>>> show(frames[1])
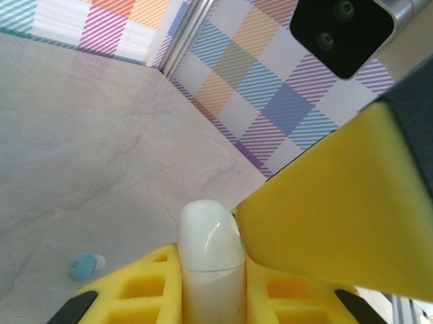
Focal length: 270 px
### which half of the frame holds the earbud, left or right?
Left.

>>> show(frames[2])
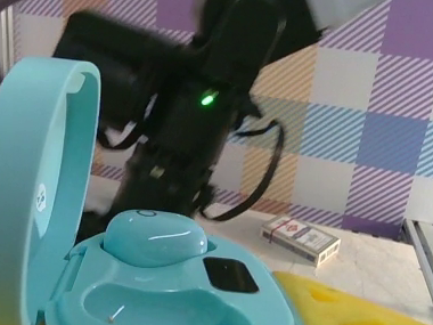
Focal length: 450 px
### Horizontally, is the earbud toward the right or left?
Left.

